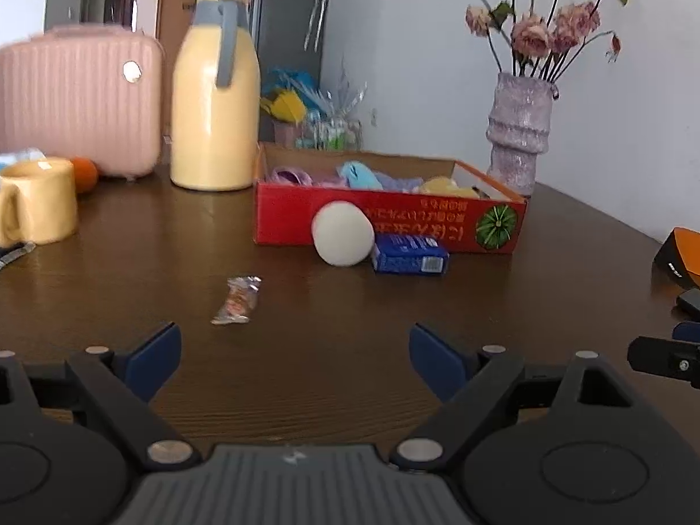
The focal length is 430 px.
If you read the photo like a line of English text, does the red cardboard box at (463, 224) come before or after the middle? After
Suppose the purple vase gets carried past the blue tissue pack to its far side. Would it go left or right across the image? Left
When painting this scene from back to front, would the blue tissue pack be painted after the purple vase? Yes
Which direction should a lid resting on the purple vase be shifted in the image to cover the blue tissue pack instead, left or right? Left
If you ran a tape measure from the lens to each object, which of the purple vase or the white foam roll would give the smaller reading? The white foam roll
Is less or more of the red cardboard box at (463, 224) found on the photo's right half than on its left half? More
